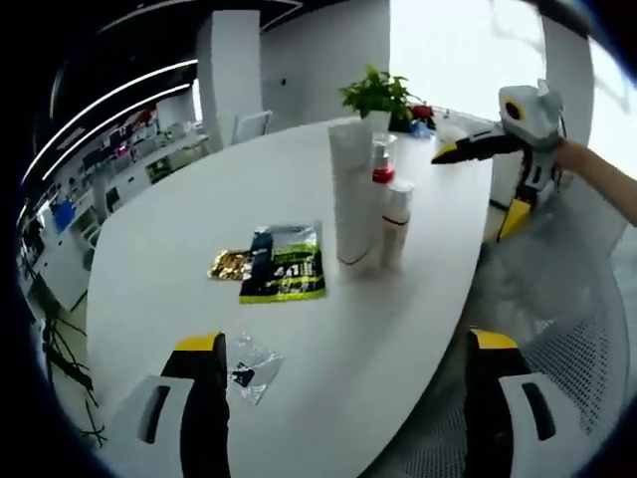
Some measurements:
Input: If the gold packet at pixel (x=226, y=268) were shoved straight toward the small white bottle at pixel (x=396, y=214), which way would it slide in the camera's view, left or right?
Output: right
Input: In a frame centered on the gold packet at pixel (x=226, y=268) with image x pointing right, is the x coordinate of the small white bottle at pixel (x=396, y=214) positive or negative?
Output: positive
